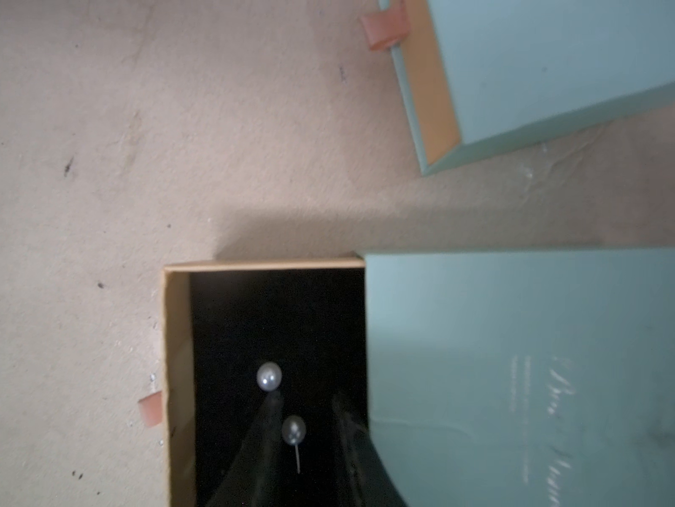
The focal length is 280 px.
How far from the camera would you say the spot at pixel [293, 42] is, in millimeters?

It's about 111 mm away.

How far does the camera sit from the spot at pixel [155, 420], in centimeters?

11.3 cm or so.

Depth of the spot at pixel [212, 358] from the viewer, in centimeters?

10.5 cm from the camera.

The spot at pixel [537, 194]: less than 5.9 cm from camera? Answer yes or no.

no

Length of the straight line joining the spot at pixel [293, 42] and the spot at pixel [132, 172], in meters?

I get 0.083 m.

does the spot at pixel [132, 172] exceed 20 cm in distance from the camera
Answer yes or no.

no

